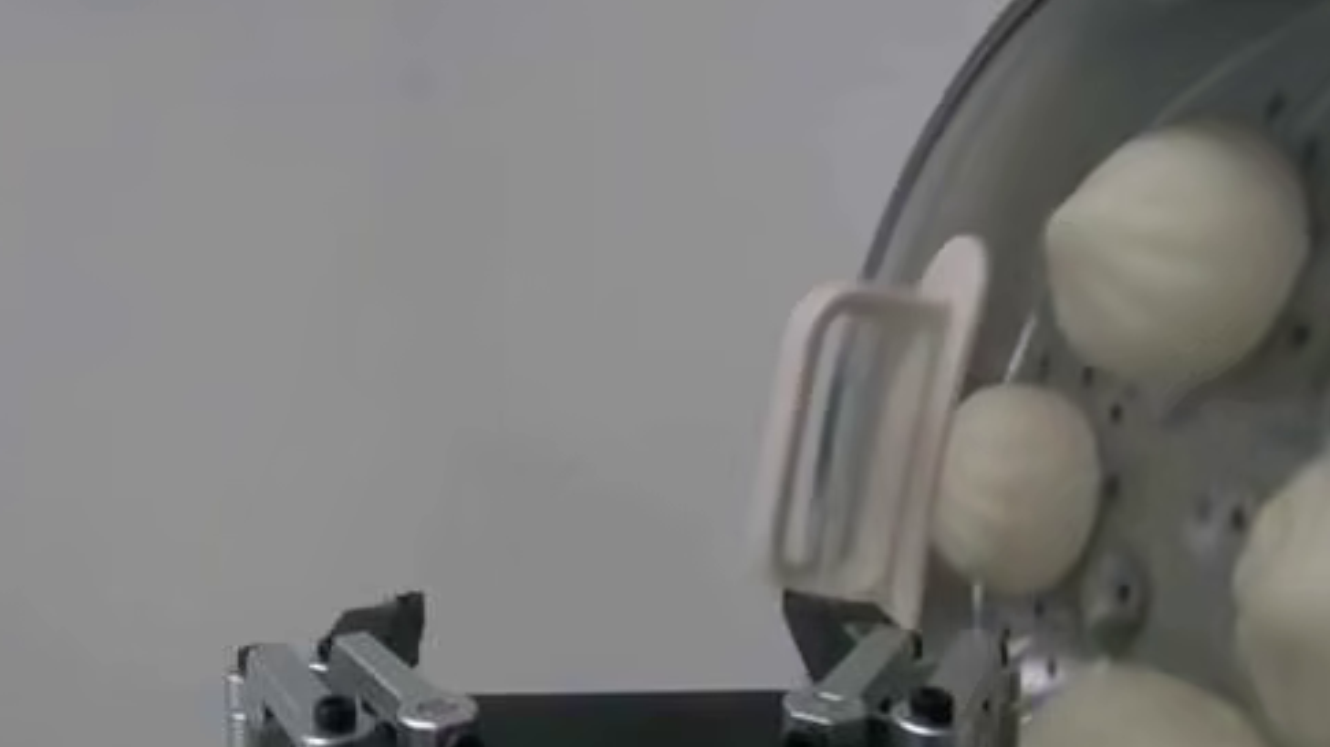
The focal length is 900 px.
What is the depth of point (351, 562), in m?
0.596
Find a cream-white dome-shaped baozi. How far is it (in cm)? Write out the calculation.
Position in the image: (1180, 228)
Edges: (1097, 170), (1263, 337)
Apparent span = sqrt((1263 - 1097)^2 + (337 - 170)^2) = 235 px
Real span: about 6.6 cm
Distance = focal length * real span / apparent span = 900 * 6.6 / 235 = 25.3 cm
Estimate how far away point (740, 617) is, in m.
0.598
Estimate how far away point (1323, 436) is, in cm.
23.1
